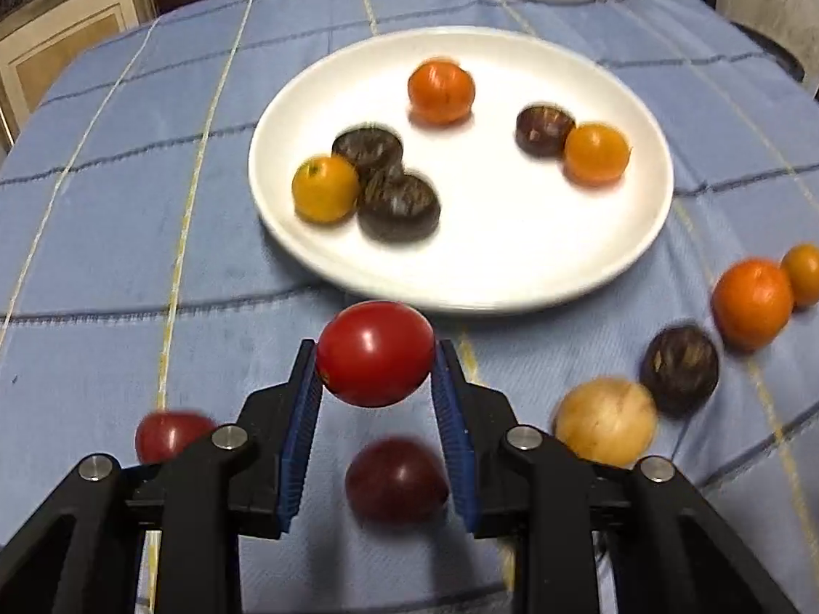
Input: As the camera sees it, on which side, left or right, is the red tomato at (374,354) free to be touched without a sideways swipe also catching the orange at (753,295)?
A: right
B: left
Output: B
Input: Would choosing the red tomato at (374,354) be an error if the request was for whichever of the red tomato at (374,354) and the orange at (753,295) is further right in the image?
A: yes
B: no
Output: A
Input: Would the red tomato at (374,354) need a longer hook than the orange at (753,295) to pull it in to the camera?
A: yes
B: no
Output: B
